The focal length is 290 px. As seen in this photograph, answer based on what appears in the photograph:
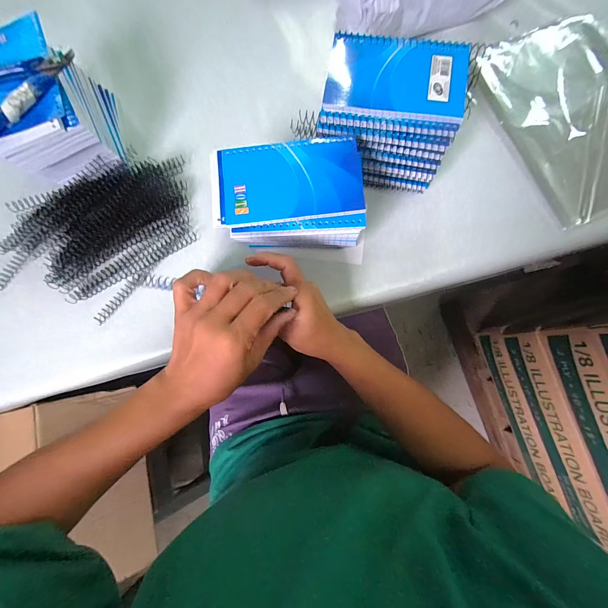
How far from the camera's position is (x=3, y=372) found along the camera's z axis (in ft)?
1.130

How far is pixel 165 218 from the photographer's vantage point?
357 millimetres

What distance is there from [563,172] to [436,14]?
0.816ft

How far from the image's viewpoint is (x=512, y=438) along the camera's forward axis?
0.900 m

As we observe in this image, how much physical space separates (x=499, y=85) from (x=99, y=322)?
1.891ft

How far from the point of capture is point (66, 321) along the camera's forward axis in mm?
342

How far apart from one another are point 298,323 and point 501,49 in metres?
0.449

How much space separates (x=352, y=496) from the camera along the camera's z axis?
0.788 ft

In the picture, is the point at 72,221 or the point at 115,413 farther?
the point at 72,221

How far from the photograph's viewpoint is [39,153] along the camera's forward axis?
0.959 ft

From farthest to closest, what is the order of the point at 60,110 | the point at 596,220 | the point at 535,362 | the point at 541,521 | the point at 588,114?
the point at 535,362 > the point at 588,114 > the point at 596,220 > the point at 60,110 > the point at 541,521

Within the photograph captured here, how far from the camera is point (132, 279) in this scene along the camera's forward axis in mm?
350

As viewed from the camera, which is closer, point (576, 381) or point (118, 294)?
point (118, 294)

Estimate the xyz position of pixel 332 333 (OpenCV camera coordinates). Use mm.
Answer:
(29, 31, 291)

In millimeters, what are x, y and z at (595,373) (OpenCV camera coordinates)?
(562, 134, 550)

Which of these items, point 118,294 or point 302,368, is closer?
point 118,294

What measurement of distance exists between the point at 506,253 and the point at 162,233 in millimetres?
417

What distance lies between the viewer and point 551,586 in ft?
0.545

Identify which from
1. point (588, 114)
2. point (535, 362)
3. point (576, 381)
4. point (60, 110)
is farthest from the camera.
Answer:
point (535, 362)

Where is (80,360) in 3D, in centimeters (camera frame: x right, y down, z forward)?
(-26.5, 6.6, 33.8)

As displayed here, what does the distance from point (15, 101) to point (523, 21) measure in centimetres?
61.1

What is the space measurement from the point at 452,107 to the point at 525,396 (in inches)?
31.42

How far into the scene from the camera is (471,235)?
0.339 m
